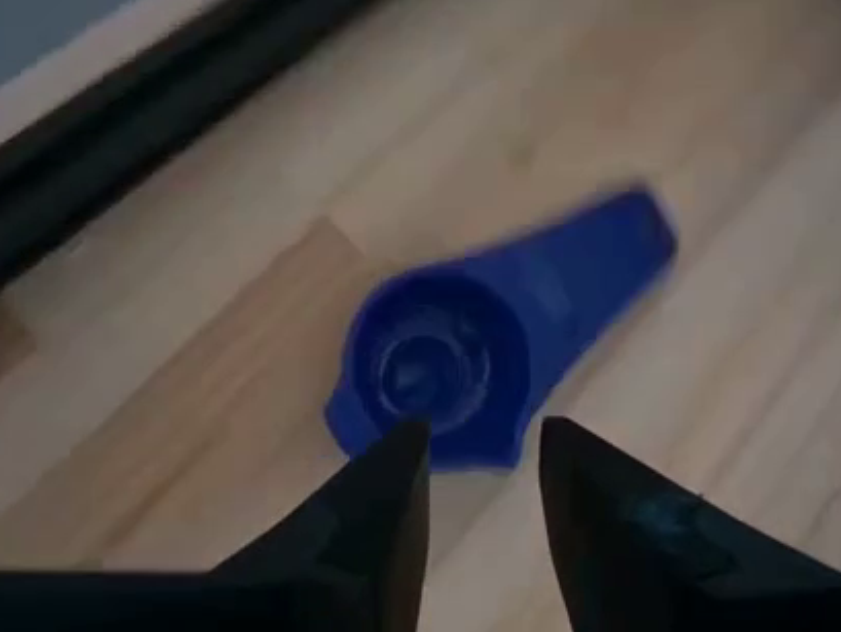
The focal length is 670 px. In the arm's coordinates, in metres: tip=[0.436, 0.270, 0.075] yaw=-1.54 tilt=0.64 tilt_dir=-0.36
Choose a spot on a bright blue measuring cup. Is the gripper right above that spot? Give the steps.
Bright blue measuring cup: pixel (461, 359)
Where the gripper would land: (396, 473)
Gap right in the image ≈ 0.016 m
Gap up in the image ≈ 0.031 m
Image right, in the arm's axes = (cos(yaw), sin(yaw)) = (cos(-1.54), sin(-1.54)) = (0.031, -1.000)
Image up, in the arm's axes = (-sin(yaw), cos(yaw)) = (1.000, 0.031)
Move = gap right · image right + gap up · image up = 0.016 · (0.031, -1.000) + 0.031 · (1.000, 0.031) = (0.031, -0.015) m
Target = tip + move = (0.436, 0.270) + (0.031, -0.015) = (0.467, 0.255) m
Length of the move = √(0.031² + (-0.015)²) = 0.034 m
Lined up (within 0.02 m)? 0.034 ≥ 0.02, so no
